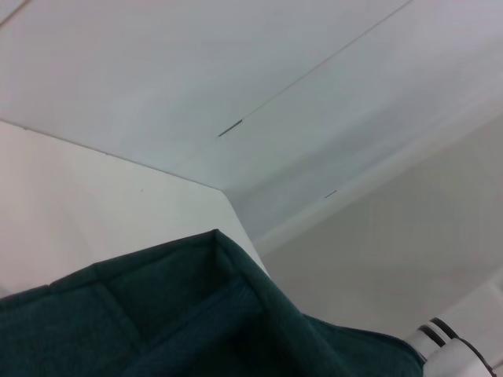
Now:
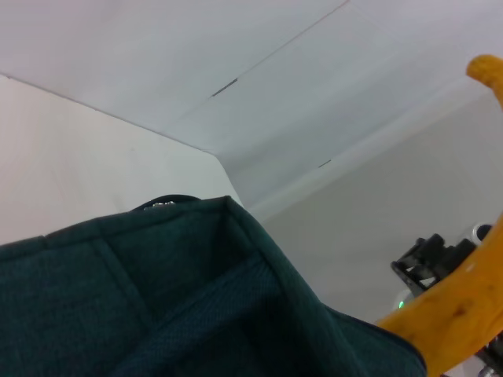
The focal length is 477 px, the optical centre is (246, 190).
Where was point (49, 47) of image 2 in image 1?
[63, 100]
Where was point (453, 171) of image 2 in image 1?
[458, 199]
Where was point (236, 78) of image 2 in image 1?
[241, 119]
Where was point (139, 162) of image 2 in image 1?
[148, 203]
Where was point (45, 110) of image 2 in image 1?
[59, 158]
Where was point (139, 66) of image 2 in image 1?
[148, 113]
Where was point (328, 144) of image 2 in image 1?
[333, 175]
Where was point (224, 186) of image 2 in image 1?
[229, 220]
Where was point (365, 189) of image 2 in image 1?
[371, 218]
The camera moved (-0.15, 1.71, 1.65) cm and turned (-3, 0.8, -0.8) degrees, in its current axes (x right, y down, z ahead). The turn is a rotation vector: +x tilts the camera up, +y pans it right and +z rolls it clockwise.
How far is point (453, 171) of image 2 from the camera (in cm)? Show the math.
Same point in image 1: (458, 199)
Lens distortion: small
Without the rotation = (458, 199) rotated by (3, -0.8, 0.8) degrees = (450, 177)
Disparity in y = 177 - 171 = 6 px, too small to triangulate
Estimated depth ≈ 148.0 cm
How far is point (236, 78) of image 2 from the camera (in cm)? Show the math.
Same point in image 1: (241, 119)
Lens distortion: small
Without the rotation = (241, 119) rotated by (3, -0.8, 0.8) degrees = (235, 93)
Disparity in y = 93 - 78 = 15 px
Pixels from centre = 93 - 190 = -97 px
Depth = (focal length × move down - pixels from centre × move ahead) / disparity = (477 × 1.71 - (-97) × 1.65) / 15 = (815.67 - (-160.05)) / 15 = 975.72 / 15 = 65.0 cm
